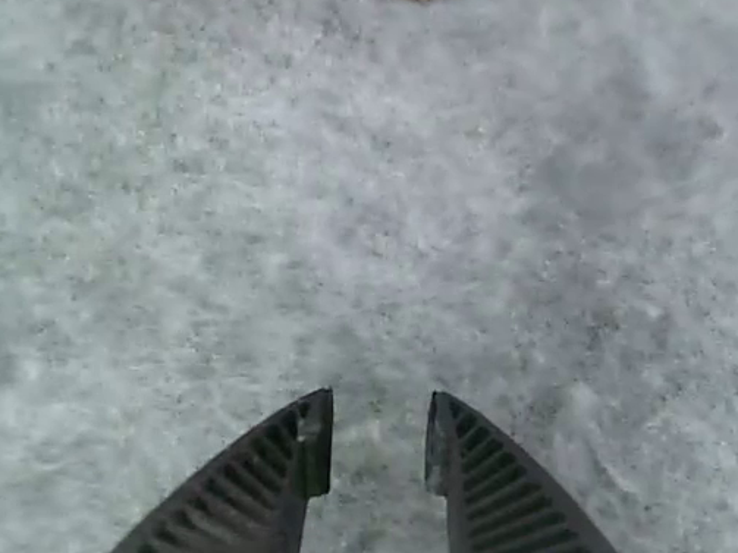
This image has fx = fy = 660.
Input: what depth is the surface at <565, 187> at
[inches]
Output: It's roughly 6.1 inches from the lens.
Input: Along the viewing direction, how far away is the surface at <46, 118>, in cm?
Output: It's about 15.0 centimetres away.
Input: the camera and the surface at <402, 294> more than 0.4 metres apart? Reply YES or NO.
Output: NO.
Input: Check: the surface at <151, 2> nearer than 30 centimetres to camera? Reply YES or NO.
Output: YES.
